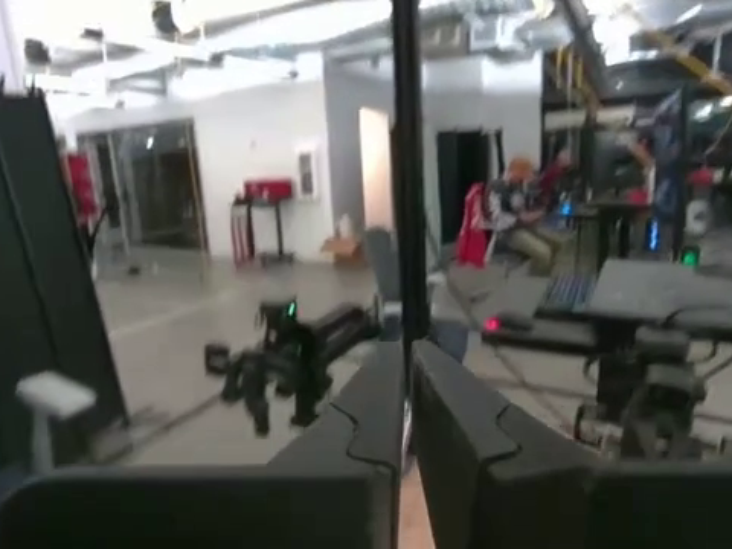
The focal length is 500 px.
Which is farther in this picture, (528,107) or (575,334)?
(528,107)

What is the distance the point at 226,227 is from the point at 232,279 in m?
0.885

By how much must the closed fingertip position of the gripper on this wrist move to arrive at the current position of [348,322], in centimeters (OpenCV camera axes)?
(-4.8, 8.6, 97.4)

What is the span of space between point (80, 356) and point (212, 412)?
76.9 cm

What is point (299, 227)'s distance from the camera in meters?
5.969

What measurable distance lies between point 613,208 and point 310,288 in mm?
2804

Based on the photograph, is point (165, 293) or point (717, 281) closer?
point (717, 281)

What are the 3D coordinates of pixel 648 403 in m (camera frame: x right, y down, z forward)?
(0.332, 0.151, 0.578)

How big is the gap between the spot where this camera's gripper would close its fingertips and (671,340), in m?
0.628

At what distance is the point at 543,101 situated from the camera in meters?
4.916

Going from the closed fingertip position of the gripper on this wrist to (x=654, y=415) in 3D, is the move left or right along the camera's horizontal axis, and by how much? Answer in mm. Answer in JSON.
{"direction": "right", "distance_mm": 326}

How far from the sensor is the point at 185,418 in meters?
2.670

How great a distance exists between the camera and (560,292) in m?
1.519

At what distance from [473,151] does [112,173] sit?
4.030 metres

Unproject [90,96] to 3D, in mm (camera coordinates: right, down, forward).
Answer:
(-3046, -1965, 5405)

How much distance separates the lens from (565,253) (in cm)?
390.3

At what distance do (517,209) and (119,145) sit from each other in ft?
14.567

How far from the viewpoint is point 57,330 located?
219.5 centimetres

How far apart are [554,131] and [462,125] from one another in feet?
2.998

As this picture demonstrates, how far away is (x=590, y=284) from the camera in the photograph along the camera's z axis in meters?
1.565

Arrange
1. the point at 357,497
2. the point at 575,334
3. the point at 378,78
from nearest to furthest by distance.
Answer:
1. the point at 357,497
2. the point at 575,334
3. the point at 378,78

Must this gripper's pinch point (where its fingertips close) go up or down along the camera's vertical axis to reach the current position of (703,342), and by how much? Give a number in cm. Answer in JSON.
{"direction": "down", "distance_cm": 12.9}

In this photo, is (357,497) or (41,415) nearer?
(357,497)

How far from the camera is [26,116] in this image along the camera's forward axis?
2.134 m

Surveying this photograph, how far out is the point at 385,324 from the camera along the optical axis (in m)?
1.346

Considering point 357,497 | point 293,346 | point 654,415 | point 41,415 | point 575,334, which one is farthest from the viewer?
point 41,415

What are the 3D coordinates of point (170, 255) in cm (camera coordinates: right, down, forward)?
(-237.1, -22.9, 594.3)
